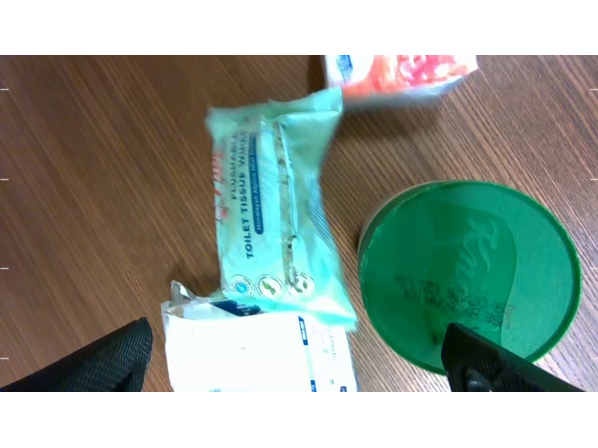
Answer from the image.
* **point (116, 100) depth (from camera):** 22.1cm.
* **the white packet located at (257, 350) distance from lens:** 18.9cm.
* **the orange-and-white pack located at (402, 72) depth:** 15.5cm.
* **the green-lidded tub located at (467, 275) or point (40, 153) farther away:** Point (40, 153).
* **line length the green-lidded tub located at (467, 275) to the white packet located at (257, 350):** 13.8cm.
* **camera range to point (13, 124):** 24.3cm.
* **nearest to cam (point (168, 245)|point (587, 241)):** Point (587, 241).
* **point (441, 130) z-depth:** 17.4cm.
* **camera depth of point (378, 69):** 15.7cm.
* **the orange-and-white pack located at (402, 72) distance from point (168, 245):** 18.7cm.
